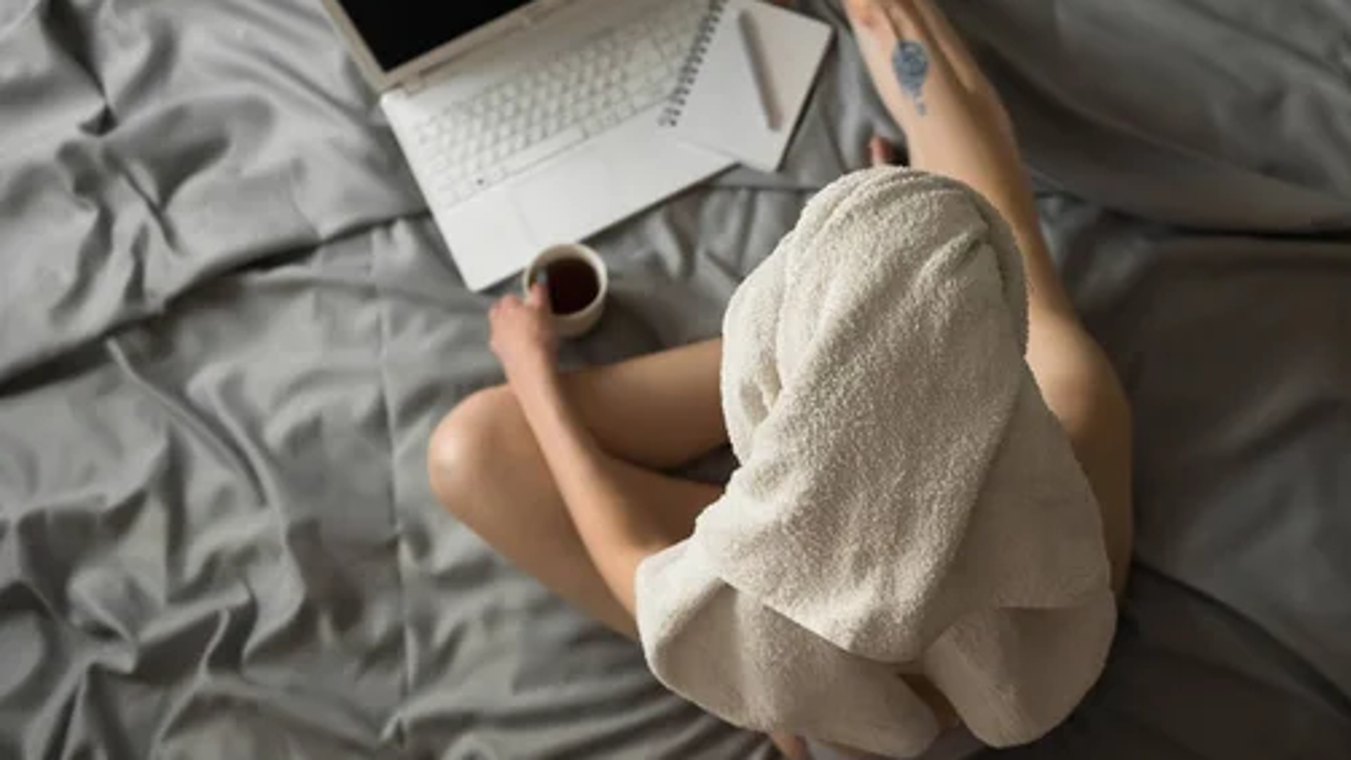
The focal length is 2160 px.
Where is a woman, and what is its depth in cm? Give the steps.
Pixel: (672, 401)
Edge pixels: (551, 586), (987, 87)
Size in pixels = sqrt((987 - 551)^2 + (586 - 87)^2) = 663 px
True size ≈ 56.3 cm
Distance from the camera = focal length * true size / size in pixels = 2160 * 56.3 / 663 = 183.4 cm
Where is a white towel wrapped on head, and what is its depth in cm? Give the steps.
Pixel: (884, 492)
Edge pixels: (874, 750), (901, 170)
Size in pixels = sqrt((901 - 874)^2 + (750 - 170)^2) = 581 px
True size ≈ 35.2 cm
Distance from the camera = focal length * true size / size in pixels = 2160 * 35.2 / 581 = 130.9 cm
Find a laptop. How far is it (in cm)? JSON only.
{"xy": [530, 44], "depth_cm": 205.8}
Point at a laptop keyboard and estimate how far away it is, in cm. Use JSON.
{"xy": [554, 103], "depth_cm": 203.7}
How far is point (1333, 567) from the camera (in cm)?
175.9
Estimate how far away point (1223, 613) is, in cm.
176.6
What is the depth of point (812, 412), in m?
1.273
